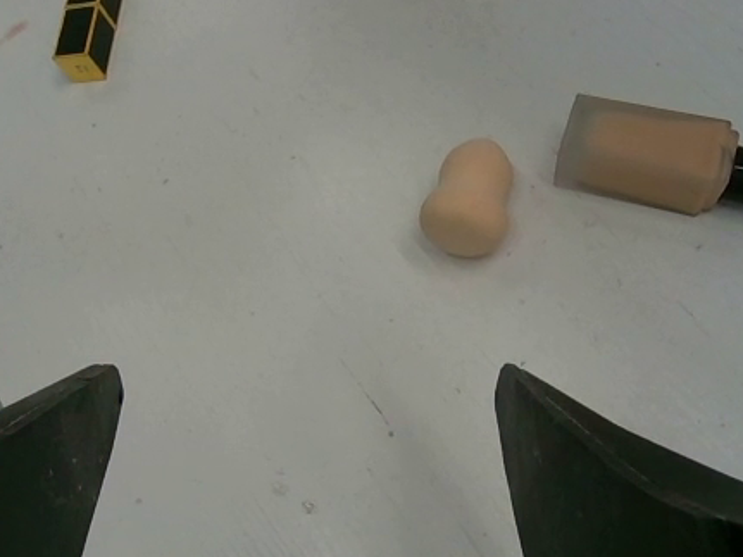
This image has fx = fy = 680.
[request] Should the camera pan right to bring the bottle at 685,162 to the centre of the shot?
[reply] yes
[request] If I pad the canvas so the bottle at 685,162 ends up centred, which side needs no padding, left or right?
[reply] left
